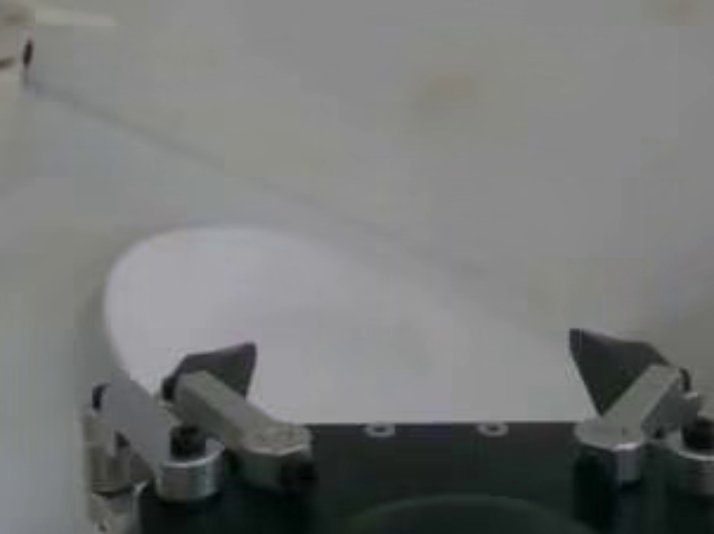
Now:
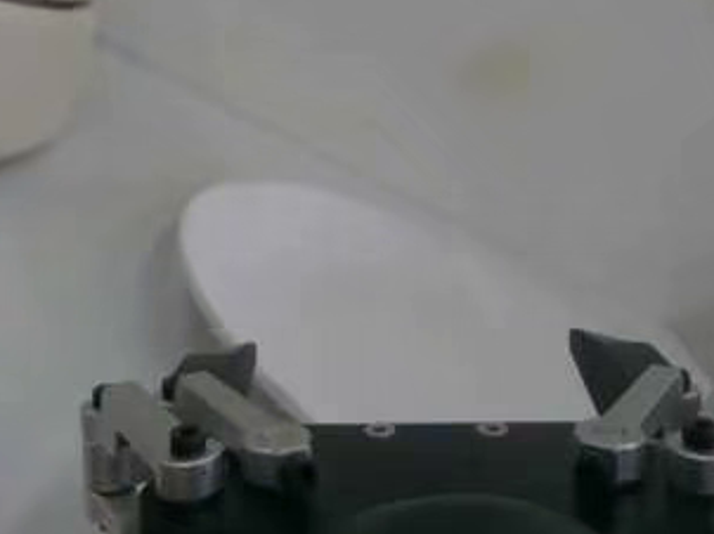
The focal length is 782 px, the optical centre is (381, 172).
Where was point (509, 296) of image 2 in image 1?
[461, 325]
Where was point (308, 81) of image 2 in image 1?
[255, 117]
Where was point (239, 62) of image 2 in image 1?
[185, 102]
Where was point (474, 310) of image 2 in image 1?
[423, 343]
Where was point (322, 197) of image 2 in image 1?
[264, 239]
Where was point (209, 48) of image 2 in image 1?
[153, 90]
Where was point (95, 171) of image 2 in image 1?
[29, 229]
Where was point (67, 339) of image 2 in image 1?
out of view
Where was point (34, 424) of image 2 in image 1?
out of view
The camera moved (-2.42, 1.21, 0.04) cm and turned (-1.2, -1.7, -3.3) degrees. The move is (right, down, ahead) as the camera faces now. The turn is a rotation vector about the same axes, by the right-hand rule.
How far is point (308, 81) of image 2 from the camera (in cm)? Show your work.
Same point in image 1: (255, 117)
Lens distortion: small
Without the rotation = (255, 117) rotated by (1.2, 1.7, 3.3) degrees = (282, 94)
Disparity in x = 282 - 308 = -26 px
Pixels from centre = 282 - 381 = -99 px
Depth = (focal length · move right - pixels from centre · move ahead) / disparity = (782 · (-2.42) - (-99) · 0.04) / (-26) = (-1892.44 - (-3.96)) / (-26) = -1888.48 / (-26) = 72.6 cm
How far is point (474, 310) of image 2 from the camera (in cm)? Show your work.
Same point in image 1: (423, 343)
Lens distortion: small
Without the rotation = (423, 343) rotated by (1.2, 1.7, 3.3) degrees = (437, 329)
Disparity in x = 437 - 474 = -37 px
Pixels from centre = 437 - 381 = 56 px
Depth = (focal length · move right - pixels from centre · move ahead) / disparity = (782 · (-2.42) - 56 · 0.04) / (-37) = (-1892.44 - 2.24) / (-37) = -1894.68 / (-37) = 51.2 cm
